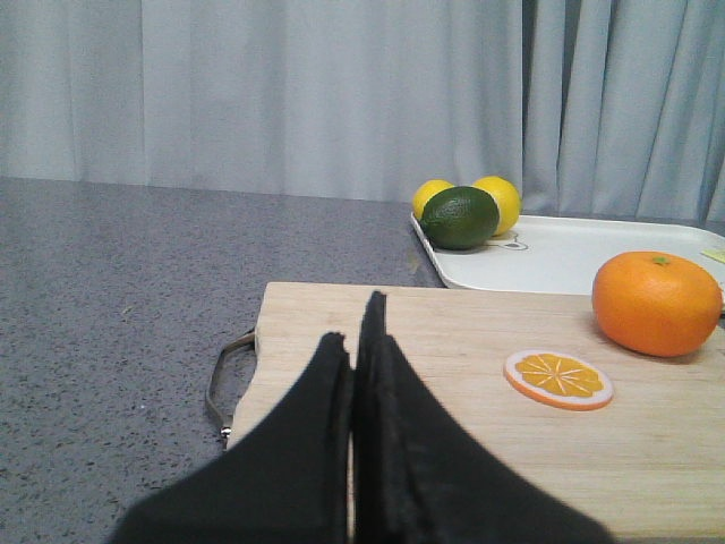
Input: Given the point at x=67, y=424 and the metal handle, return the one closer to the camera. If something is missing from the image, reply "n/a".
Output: The point at x=67, y=424 sits closer.
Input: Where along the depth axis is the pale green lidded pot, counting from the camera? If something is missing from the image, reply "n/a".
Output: n/a
